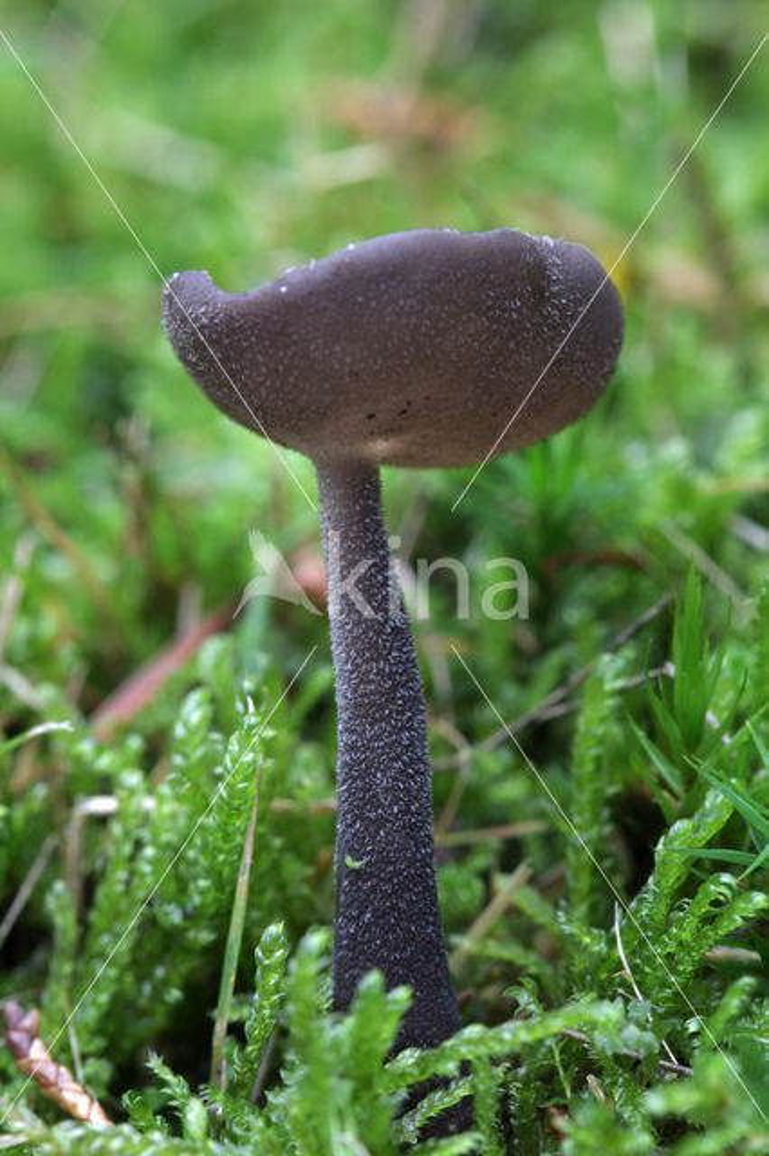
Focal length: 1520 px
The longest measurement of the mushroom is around 5 centimetres.
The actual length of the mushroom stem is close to 4 centimetres.
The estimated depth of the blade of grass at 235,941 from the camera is 9 centimetres.
